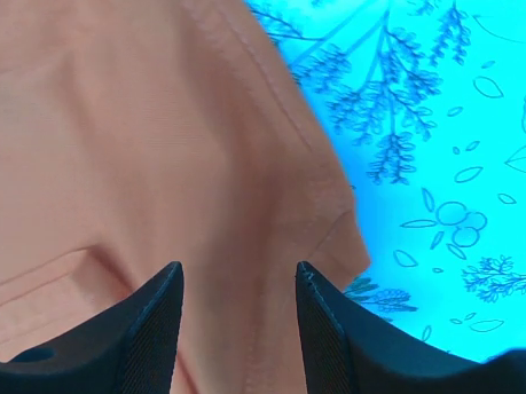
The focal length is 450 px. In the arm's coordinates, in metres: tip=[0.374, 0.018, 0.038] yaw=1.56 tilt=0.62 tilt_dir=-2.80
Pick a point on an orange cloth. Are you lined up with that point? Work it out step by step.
Orange cloth: at (93, 121)
Going straight down, the gripper lands at: (253, 246)
Offset right in the picture ≈ -0.062 m
Offset up in the picture ≈ 0.045 m
Picture right, in the arm's axes = (cos(yaw), sin(yaw)) = (cos(1.56), sin(1.56)) = (0.011, 1.000)
Picture up, in the arm's axes = (-sin(yaw), cos(yaw)) = (-1.000, 0.011)
Move = offset right × picture right + offset up × picture up = -0.062 × (0.011, 1.000) + 0.045 × (-1.000, 0.011) = (-0.046, -0.062) m
Target = tip + move = (0.374, 0.018) + (-0.046, -0.062) = (0.328, -0.044) m
Length of the move = √((-0.046)² + (-0.062)²) = 0.077 m
Lined up (within 0.02 m)? 0.077 ≥ 0.02, so no
